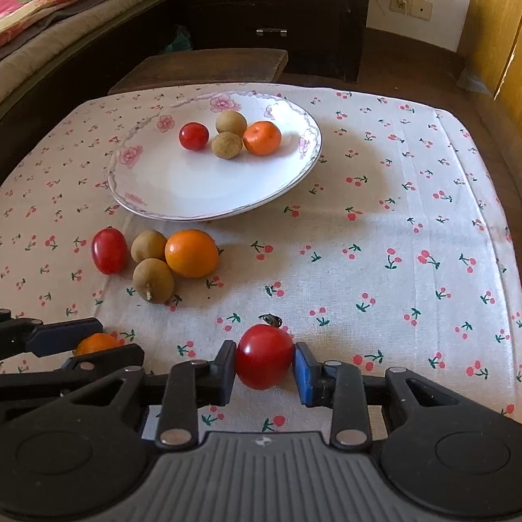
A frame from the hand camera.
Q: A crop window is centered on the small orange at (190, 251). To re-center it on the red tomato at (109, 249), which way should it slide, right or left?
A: left
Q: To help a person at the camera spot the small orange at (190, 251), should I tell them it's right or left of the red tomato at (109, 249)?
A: right
